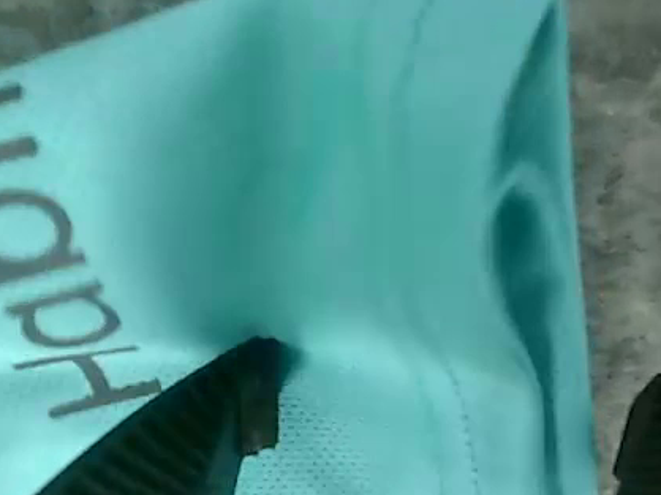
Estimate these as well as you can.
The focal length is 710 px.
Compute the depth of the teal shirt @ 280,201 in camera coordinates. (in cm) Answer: Roughly 11.3 cm.
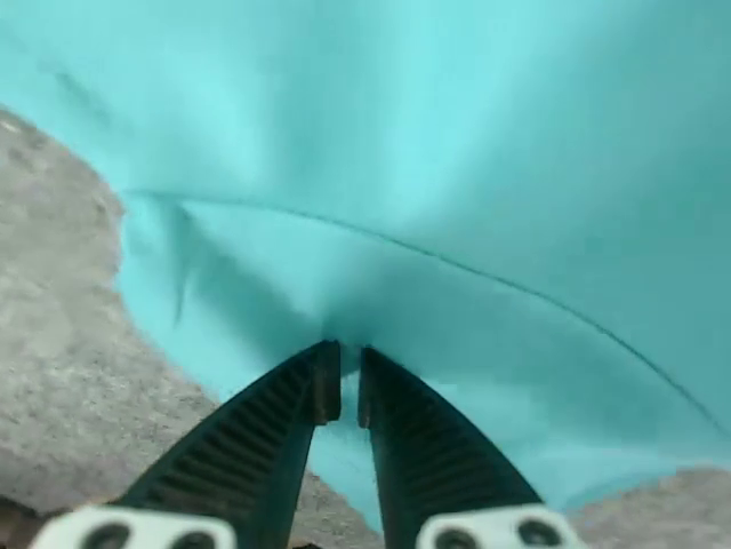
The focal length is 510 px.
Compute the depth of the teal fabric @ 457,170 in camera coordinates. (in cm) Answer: Roughly 10.0 cm.
